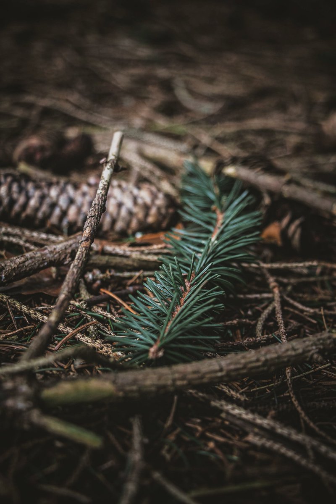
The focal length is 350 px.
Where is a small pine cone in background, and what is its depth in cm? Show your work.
Pixel: (53, 151)
Edge pixels: (13, 152), (93, 149)
Size in the image = sqrt((93 - 13)**2 + (152 - 149)**2) = 80 px
Physical size ~ 5.5 cm
Depth = focal length * physical size / size in the image = 350 * 5.5 / 80 = 24.1 cm
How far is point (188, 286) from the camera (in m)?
0.134
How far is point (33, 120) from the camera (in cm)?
29.3
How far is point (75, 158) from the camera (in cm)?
25.2
